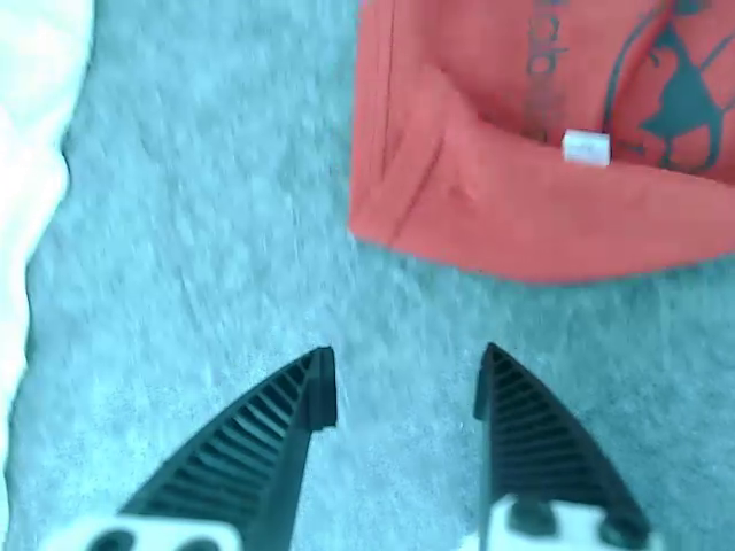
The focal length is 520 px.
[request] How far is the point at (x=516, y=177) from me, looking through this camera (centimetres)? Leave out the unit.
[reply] 20.4
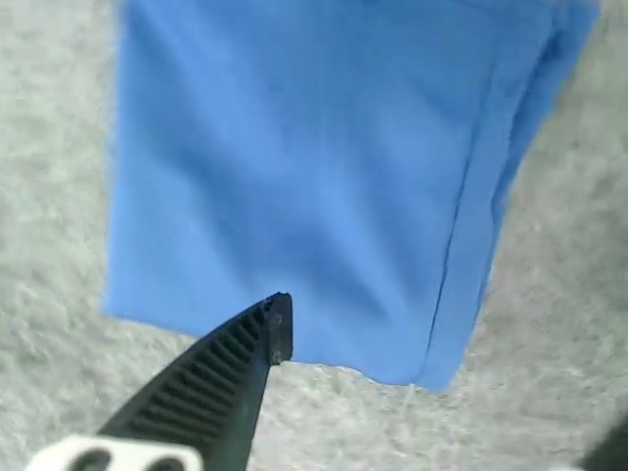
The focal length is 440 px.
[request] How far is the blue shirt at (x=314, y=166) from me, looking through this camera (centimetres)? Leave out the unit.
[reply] 18.4
